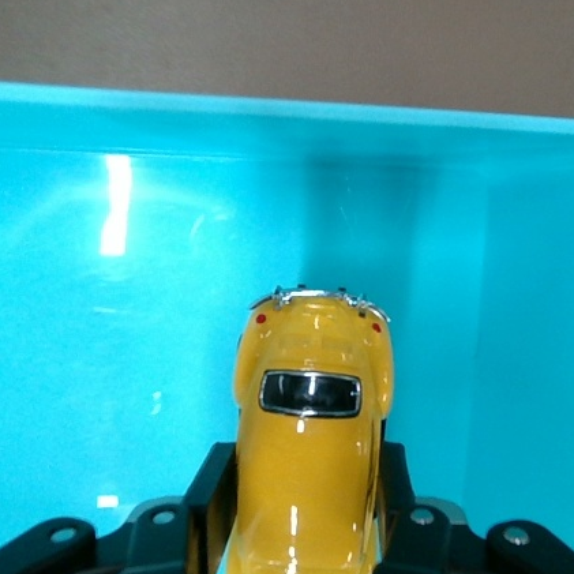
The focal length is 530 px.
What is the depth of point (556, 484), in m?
0.202
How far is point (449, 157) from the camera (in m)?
0.205
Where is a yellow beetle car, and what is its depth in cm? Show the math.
Position in the image: (312, 383)
Endpoints: (237, 439), (379, 445)
Size in pixels = √((379 - 237)² + (445 - 439)²) = 142 px
Physical size ≈ 3.9 cm
Depth = focal length · physical size / size in pixels = 530 · 3.9 / 142 = 14.6 cm
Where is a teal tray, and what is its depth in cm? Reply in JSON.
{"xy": [94, 236], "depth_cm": 21.4}
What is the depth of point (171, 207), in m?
0.217
